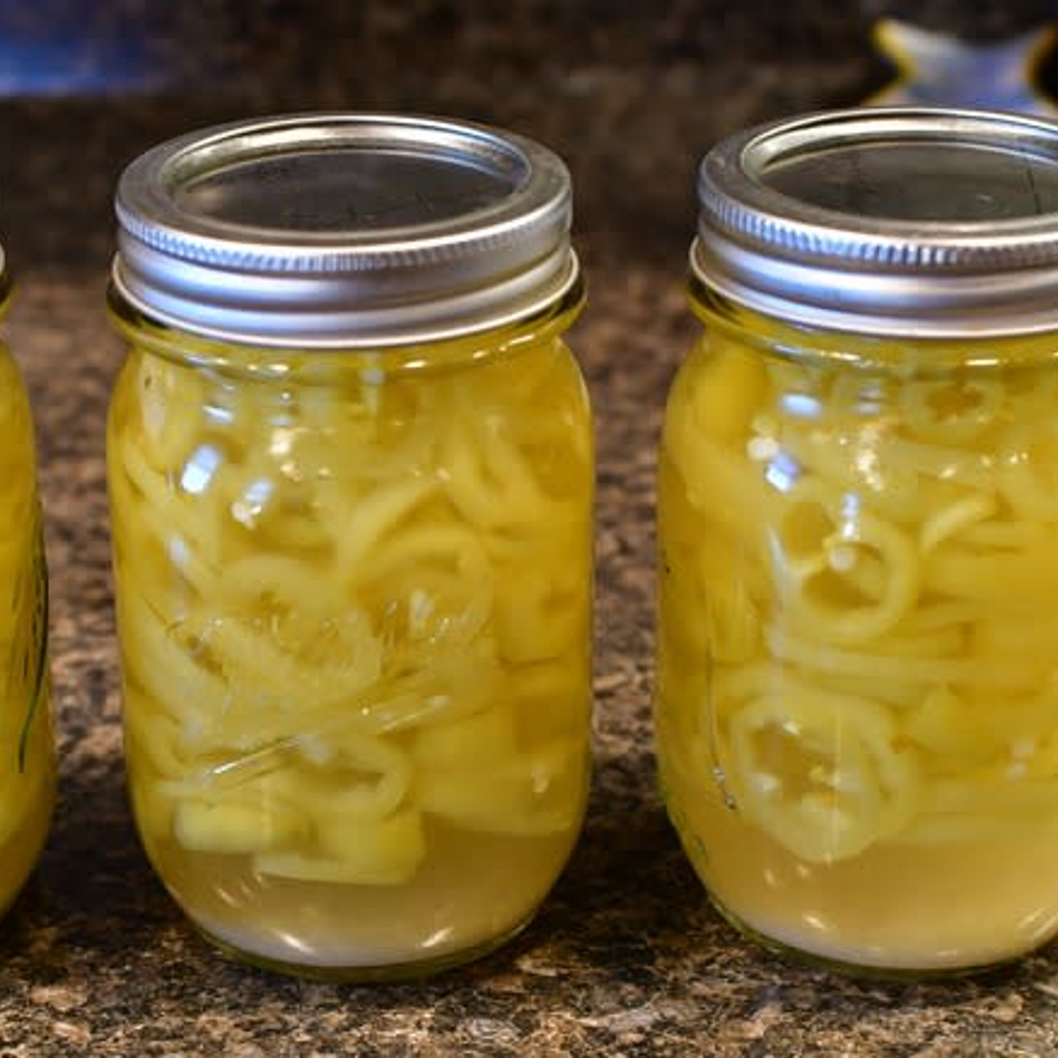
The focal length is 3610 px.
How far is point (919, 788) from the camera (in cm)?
58.2
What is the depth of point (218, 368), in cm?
57.1
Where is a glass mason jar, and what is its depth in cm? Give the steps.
Position in the image: (353, 535)
Edge pixels: (346, 114), (368, 977)
Apparent size = sqrt((368 - 346)^2 + (977 - 114)^2) = 863 px
Physical size: about 13.9 cm
Depth = focal length * physical size / apparent size = 3610 * 13.9 / 863 = 58.1 cm
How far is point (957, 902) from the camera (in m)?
0.59
